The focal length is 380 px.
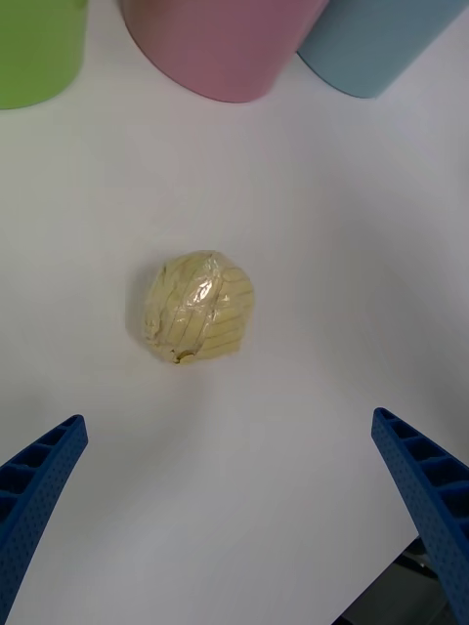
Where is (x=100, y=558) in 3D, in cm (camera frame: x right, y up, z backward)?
(-7.1, -13.0, -20.2)

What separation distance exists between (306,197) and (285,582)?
0.290 meters

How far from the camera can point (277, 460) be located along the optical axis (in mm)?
258

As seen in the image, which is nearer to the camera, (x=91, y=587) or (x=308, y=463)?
(x=91, y=587)

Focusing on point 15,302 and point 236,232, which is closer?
point 15,302

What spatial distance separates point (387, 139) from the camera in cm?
41.7

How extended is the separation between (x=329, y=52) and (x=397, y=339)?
0.286m

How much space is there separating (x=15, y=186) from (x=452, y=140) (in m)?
0.496

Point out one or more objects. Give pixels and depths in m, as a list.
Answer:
- trash (199, 306): 0.203 m

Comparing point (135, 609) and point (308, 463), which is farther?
point (308, 463)

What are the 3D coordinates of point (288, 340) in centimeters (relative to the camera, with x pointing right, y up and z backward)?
(4.1, -1.9, -28.6)

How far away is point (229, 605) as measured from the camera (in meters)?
0.223

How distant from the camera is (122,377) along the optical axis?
23.0 cm

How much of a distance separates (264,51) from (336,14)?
4.43 inches

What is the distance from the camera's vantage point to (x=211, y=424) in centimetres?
24.5

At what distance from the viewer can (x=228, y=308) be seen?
210 millimetres

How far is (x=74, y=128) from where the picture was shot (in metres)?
0.267

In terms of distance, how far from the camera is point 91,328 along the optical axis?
230 millimetres
